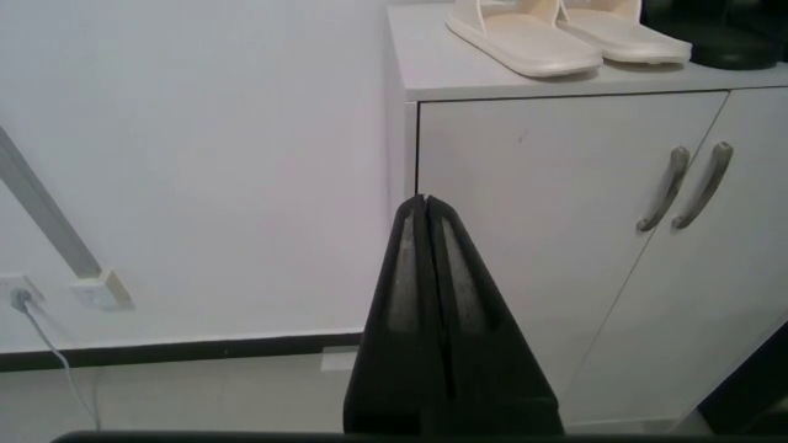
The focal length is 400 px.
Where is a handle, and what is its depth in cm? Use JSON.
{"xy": [723, 149], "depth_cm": 38.0}
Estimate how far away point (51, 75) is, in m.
0.585
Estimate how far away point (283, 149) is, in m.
0.688
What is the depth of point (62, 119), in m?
0.625
